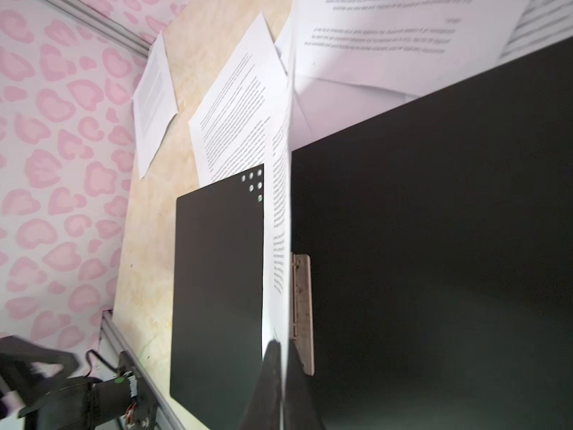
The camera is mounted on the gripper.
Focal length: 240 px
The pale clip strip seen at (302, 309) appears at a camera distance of 22.3 cm.
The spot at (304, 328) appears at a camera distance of 22.2 cm.
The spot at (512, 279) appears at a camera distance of 14.0 cm.
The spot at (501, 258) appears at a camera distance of 14.4 cm.
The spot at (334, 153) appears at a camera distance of 22.4 cm.
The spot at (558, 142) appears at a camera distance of 13.4 cm.
